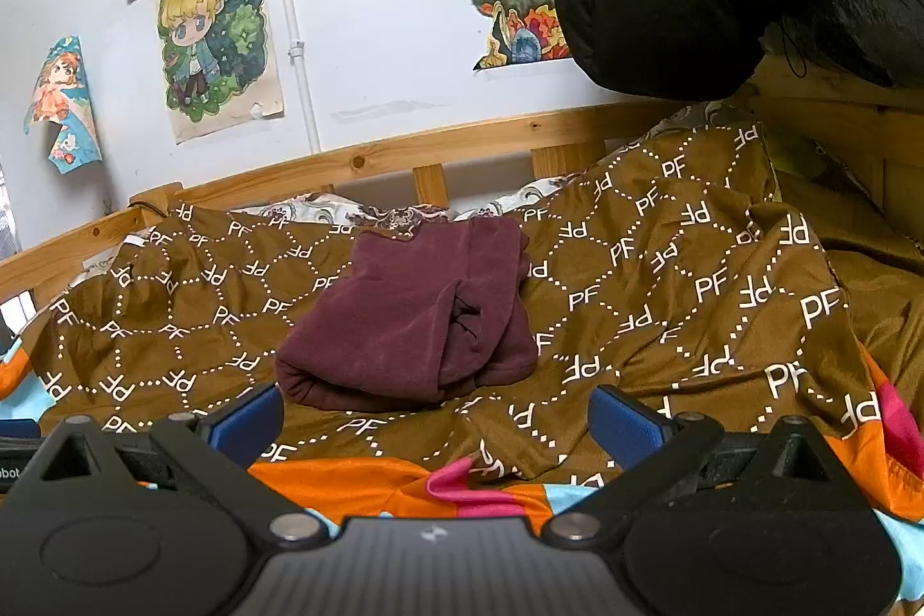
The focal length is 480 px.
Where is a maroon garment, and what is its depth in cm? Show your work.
Pixel: (429, 318)
Edge pixels: (290, 333), (520, 301)
Size in pixels = sqrt((520 - 290)**2 + (333 - 301)**2) = 232 px
Physical size ~ 20.3 cm
Depth = focal length * physical size / size in pixels = 480 * 20.3 / 232 = 42.0 cm
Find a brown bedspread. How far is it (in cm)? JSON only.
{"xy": [672, 283], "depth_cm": 38.0}
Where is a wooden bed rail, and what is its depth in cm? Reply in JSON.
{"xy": [565, 141], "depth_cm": 69.1}
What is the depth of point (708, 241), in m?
0.403
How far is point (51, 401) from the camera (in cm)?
34.1
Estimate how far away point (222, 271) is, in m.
0.577
